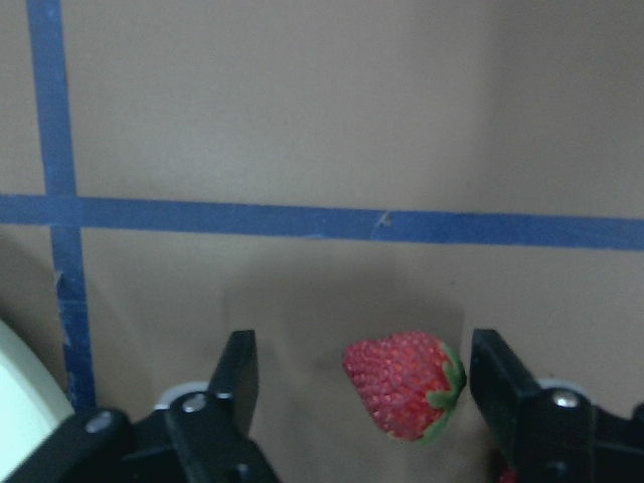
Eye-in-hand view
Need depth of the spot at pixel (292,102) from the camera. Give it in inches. Roughly 5.3 inches.
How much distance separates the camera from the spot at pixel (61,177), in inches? Roughly 5.6 inches.
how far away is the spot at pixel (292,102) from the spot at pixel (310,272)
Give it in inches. Roughly 2.0 inches.
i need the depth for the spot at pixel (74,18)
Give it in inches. Roughly 5.2 inches.
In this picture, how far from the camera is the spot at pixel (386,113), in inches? Roughly 5.3 inches.
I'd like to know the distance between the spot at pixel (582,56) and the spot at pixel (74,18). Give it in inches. Roughly 5.6 inches.
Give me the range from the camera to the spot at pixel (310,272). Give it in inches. Roughly 5.8 inches.
